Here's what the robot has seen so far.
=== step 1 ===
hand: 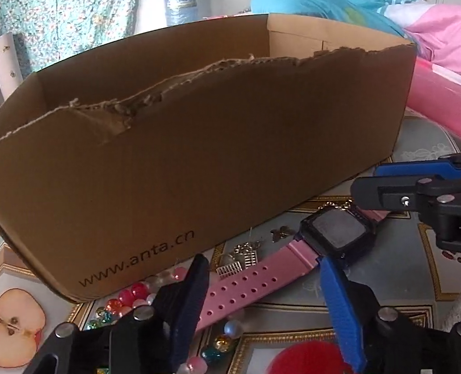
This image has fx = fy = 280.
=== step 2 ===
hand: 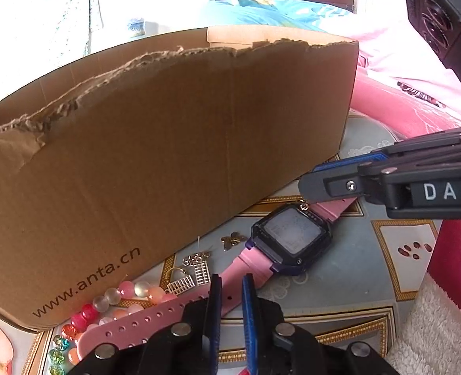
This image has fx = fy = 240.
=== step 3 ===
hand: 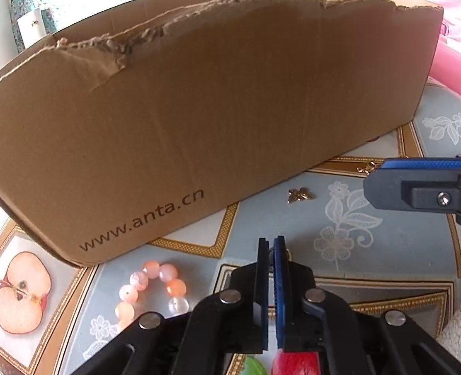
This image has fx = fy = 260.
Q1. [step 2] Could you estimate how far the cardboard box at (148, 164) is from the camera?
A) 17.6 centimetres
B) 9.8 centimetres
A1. B

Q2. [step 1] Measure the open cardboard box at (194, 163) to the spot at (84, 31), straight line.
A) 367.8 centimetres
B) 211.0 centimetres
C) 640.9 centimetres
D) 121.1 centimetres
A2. B

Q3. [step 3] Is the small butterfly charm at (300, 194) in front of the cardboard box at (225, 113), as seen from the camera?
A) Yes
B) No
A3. B

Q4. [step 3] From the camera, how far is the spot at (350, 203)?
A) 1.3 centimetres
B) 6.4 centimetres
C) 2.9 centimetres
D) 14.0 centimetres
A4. D

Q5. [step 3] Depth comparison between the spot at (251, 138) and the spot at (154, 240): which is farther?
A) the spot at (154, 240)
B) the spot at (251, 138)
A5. A

